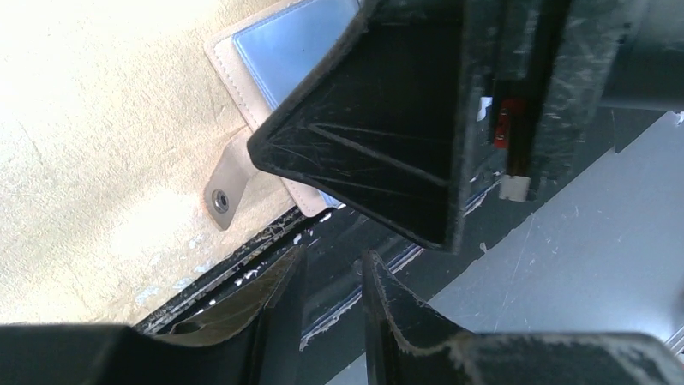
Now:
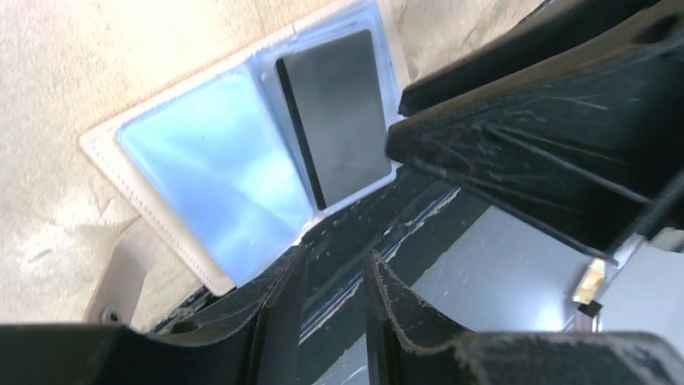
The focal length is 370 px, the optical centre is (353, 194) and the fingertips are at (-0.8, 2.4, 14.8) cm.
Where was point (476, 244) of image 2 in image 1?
[569, 210]
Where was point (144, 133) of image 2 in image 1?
[256, 41]
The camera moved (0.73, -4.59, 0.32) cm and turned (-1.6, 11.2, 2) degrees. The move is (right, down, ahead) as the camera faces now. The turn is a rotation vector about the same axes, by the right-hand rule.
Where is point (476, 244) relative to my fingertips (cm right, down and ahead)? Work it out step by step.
In image 1: (569, 210)
Lens distortion: small
Corrected for the turn = (569, 210) rotated by (1.6, -11.2, -2) degrees = (481, 193)
Shift in y = 193 - 244 = -51 px
Pixels from centre = 193 - 194 = -1 px
Depth = (focal length * move down - pixels from centre * move ahead) / shift = (370 * (-4.59) - (-1) * 0.32) / (-51) = (-1698.3 - (-0.32)) / (-51) = -1697.98 / (-51) = 33.3 cm
Right of the camera = (x - centre x) * depth / focal length = (476 - 353) * 33.3 / 370 = 11.1 cm
Down from the camera = (y - centre y) * depth / focal length = (244 - 194) * 33.3 / 370 = 4.5 cm
From the fingertips = (right, down, depth) - fingertips = (11.1, 4.5, 33.3) - (-0.8, 2.4, 14.8) = (11.9, 2.1, 18.5) cm
Would closing now pinch that exact spot? no
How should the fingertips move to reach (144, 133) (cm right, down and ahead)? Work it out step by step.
In image 1: (256, 41)
Lens distortion: small
Corrected for the turn = (256, 41) rotated by (1.6, -11.2, -2) degrees = (165, 21)
Shift in y = 21 - 133 = -112 px
Pixels from centre = 21 - 194 = -173 px
Depth = (focal length * move down - pixels from centre * move ahead) / shift = (370 * (-4.59) - (-173) * 0.32) / (-112) = (-1698.3 - (-55.36)) / (-112) = -1642.94 / (-112) = 14.7 cm
Right of the camera ≈ -8.5 cm
Down from the camera ≈ -2.4 cm
From the fingertips = (right, down, depth) - fingertips = (-8.5, -2.4, 14.7) - (-0.8, 2.4, 14.8) = (-7.7, -4.8, -0.1) cm
Would closing now pinch that exact spot? no
